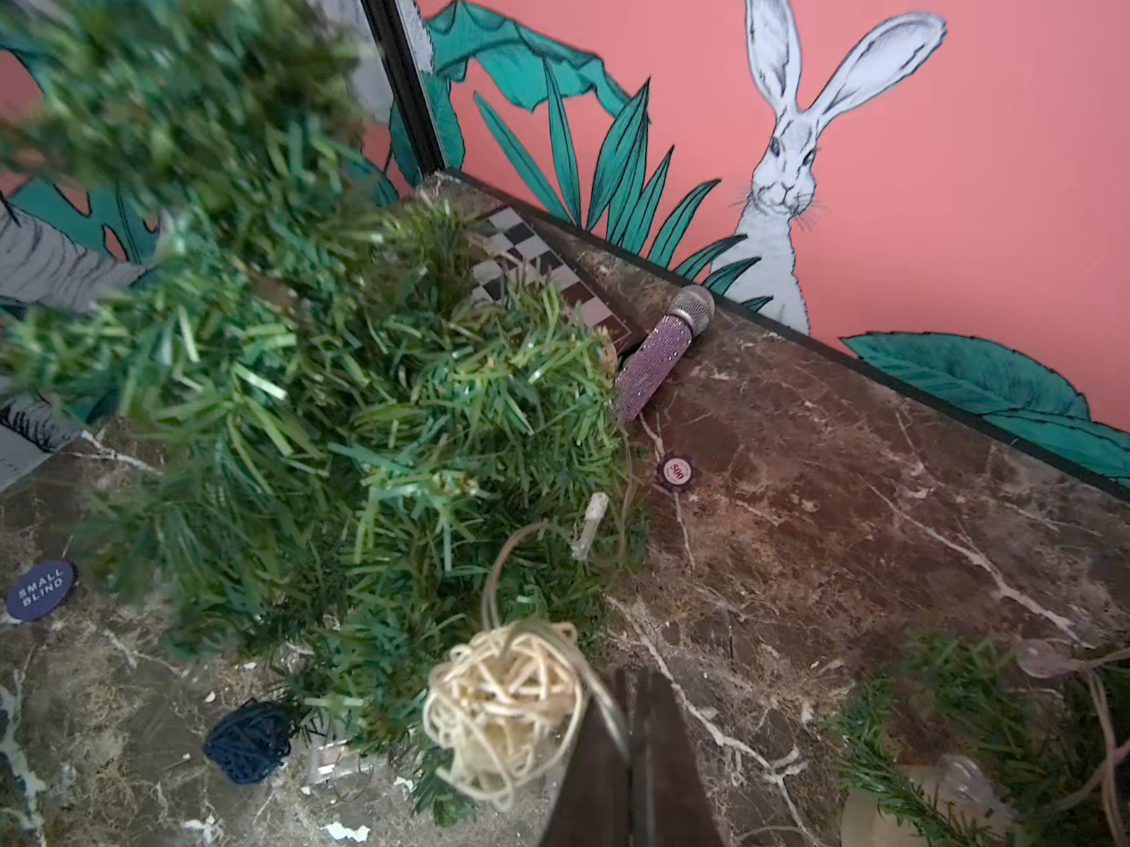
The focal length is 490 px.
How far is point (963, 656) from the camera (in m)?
0.20
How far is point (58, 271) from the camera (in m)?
0.47
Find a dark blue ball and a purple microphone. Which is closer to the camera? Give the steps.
Dark blue ball: at (247, 743), depth ≈ 19.4 cm
Purple microphone: at (668, 355), depth ≈ 50.9 cm
Comparison: 19.4 < 50.9
Closer: dark blue ball
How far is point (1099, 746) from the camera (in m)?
0.19
